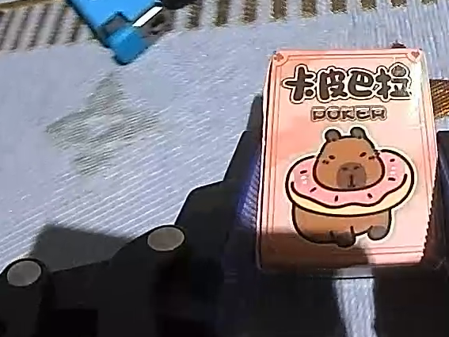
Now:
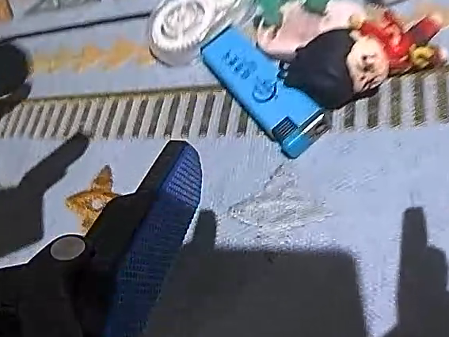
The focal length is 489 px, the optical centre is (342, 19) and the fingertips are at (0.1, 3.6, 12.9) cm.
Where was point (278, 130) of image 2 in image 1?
[107, 27]
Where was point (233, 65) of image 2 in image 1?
out of view
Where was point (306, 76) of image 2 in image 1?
out of view
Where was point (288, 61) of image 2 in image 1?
out of view
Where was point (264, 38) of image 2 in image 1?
out of view
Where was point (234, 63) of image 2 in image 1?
out of view
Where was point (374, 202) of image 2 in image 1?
[218, 113]
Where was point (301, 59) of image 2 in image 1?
out of view
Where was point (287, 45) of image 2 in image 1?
out of view
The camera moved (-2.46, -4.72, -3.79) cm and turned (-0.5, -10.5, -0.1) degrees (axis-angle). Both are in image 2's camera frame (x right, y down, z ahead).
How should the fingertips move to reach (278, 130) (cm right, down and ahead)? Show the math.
In image 1: (107, 27)
Lens distortion: significant, but it mostly cancels in the depth
Corrected for the turn = (107, 27) rotated by (0.5, 10.5, 0.1) degrees = (209, 22)
Shift in y = 22 - 130 = -108 px
Pixels from centre = 22 - 19 = 3 px
Depth = (focal length * move down - pixels from centre * move ahead) / shift = (489 * (-4.72) - 3 * (-3.79)) / (-108) = (-2308.08 - (-11.37)) / (-108) = -2296.71 / (-108) = 21.3 cm
Right of the camera = (x - centre x) * depth / focal length = (278 - 342) * 21.3 / 489 = -2.8 cm
Down from the camera = (y - centre y) * depth / focal length = (130 - 19) * 21.3 / 489 = 4.8 cm
Offset = (right, down, depth) - fingertips = (-2.8, 4.8, 21.3) - (0.1, 3.6, 12.9) = (-2.9, 1.2, 8.4) cm
Would the fingertips close on that exact spot? no
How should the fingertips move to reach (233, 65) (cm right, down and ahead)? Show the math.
In image 1: out of view, so can't triangulate
Estimated depth ~ 23.7 cm
Right of the camera = (x - centre x) * depth / focal length = (233 - 342) * 23.7 / 489 = -5.3 cm
Down from the camera = (y - centre y) * depth / focal length = (65 - 19) * 23.7 / 489 = 2.2 cm
Offset = (right, down, depth) - fingertips = (-5.3, 2.2, 23.7) - (0.1, 3.6, 12.9) = (-5.4, -1.4, 10.8) cm
Would the fingertips close on that exact spot? no
